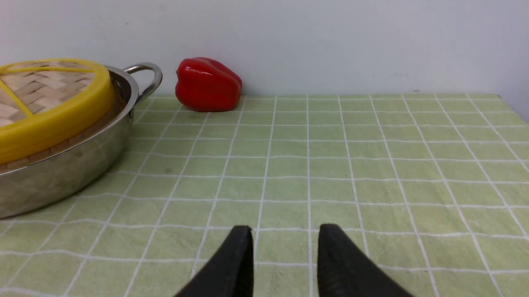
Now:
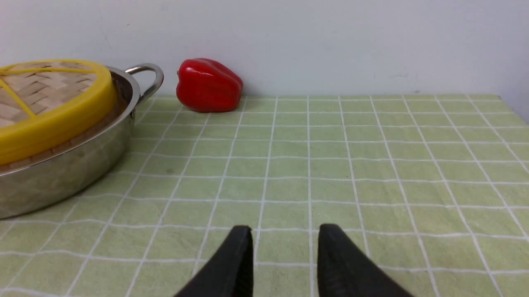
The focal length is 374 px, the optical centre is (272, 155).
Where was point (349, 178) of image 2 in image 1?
[348, 177]
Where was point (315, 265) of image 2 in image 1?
[314, 264]
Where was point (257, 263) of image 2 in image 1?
[256, 263]
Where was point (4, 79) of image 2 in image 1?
[2, 78]
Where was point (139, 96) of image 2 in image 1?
[138, 95]
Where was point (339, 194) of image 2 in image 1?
[338, 193]
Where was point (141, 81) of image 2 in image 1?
[140, 80]
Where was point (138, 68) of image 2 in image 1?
[136, 67]
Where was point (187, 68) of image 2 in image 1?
[186, 67]
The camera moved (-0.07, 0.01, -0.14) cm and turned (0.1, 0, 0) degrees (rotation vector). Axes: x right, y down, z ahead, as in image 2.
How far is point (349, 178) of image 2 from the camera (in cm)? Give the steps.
In image 1: (348, 177)
Lens distortion: small
Corrected for the turn = (348, 177) rotated by (-0.1, 0, 0) degrees = (348, 178)
Shift in x = 348 - 349 = -1 px, too small to triangulate
Estimated depth ≈ 40.7 cm
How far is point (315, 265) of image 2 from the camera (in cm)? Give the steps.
In image 1: (314, 264)
Lens distortion: small
Corrected for the turn = (314, 264) rotated by (-0.1, 0, 0) degrees = (314, 265)
Shift in x = 314 - 315 = -1 px, too small to triangulate
Estimated depth ≈ 30.9 cm
